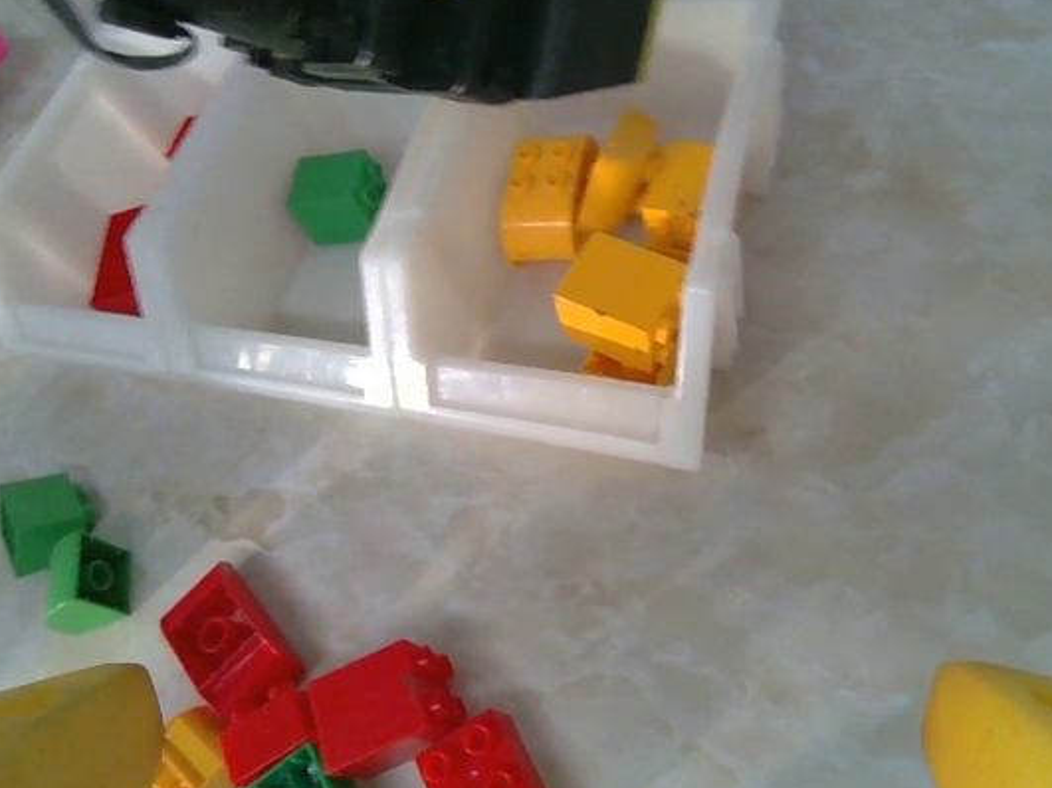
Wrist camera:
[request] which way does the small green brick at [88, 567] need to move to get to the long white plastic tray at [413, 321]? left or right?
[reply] right
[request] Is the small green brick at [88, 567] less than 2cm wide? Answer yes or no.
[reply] no
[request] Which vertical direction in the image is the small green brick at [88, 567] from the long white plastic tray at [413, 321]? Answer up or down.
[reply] down
